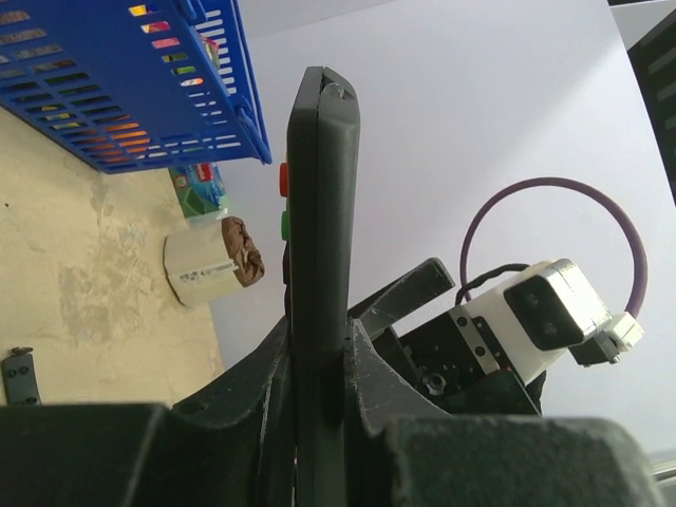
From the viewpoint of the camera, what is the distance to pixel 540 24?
832 mm

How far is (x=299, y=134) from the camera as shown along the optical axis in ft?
0.25

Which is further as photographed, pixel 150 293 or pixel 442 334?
pixel 150 293

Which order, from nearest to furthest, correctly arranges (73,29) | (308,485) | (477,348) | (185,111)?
(308,485), (477,348), (73,29), (185,111)

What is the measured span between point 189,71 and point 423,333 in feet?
0.97

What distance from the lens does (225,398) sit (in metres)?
0.08

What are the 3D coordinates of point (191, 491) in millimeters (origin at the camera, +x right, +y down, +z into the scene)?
(-17, 26, 45)

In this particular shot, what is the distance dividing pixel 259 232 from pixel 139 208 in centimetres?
26.6

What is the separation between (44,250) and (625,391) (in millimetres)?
944

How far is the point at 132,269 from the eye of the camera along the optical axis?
526 mm

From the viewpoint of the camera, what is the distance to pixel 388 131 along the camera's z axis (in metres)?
0.83

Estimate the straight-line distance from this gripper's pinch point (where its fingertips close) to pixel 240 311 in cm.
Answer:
69.9

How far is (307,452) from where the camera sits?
0.11m

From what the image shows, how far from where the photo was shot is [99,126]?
41.1 centimetres

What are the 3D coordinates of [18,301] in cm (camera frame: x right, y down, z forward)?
(-26.7, 3.7, 33.3)

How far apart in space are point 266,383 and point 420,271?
16.7cm

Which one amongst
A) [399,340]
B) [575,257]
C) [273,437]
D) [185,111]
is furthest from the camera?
[575,257]

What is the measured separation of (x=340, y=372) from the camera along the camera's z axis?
10.7 centimetres

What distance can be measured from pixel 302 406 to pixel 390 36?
0.89m

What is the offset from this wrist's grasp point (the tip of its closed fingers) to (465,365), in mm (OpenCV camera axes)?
(83, 43, 105)

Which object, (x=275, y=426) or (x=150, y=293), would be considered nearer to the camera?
(x=275, y=426)

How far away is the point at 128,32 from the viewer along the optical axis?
308mm

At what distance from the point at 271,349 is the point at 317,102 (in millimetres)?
61

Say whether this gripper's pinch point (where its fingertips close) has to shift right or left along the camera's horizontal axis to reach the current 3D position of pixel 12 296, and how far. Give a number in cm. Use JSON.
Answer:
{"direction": "left", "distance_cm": 26.0}

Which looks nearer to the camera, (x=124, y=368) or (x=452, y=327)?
(x=452, y=327)

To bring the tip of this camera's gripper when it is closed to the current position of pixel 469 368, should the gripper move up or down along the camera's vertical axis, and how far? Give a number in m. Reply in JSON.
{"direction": "down", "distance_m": 0.044}

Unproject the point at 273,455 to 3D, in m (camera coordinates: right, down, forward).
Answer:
(-0.013, 0.037, 0.077)
